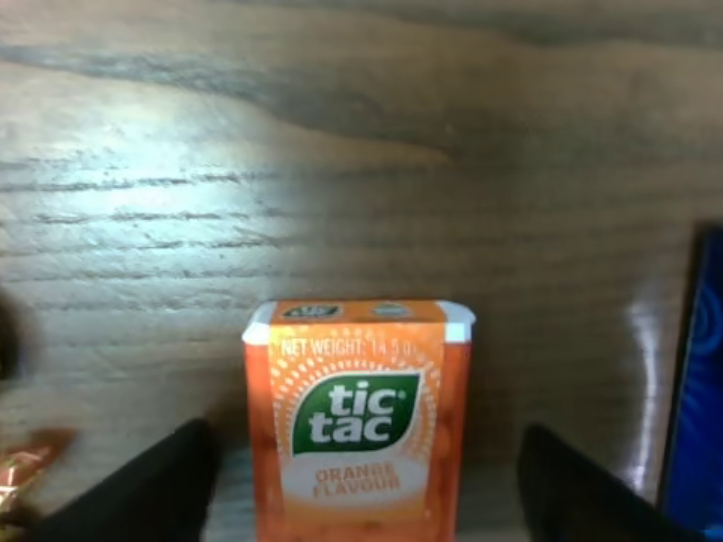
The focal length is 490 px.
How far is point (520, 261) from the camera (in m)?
0.096
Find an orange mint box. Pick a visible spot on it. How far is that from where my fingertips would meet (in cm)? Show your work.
Where the fingertips would meet: pixel (358, 453), depth ≈ 9.6 cm
Orange mint box: pixel (356, 362), depth ≈ 8.2 cm
Ahead = object depth − fingertip depth = 8.2 − 9.6 = -1.4 cm
Right of the fingertips ≈ 0.0 cm
Down from the fingertips ≈ -2.1 cm
Total distance = √(ahead² + right² + down²) = √((-1.4)² + 0.0² + (-2.1)²) = 2.5 cm
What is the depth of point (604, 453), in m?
0.106
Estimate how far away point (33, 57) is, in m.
0.082
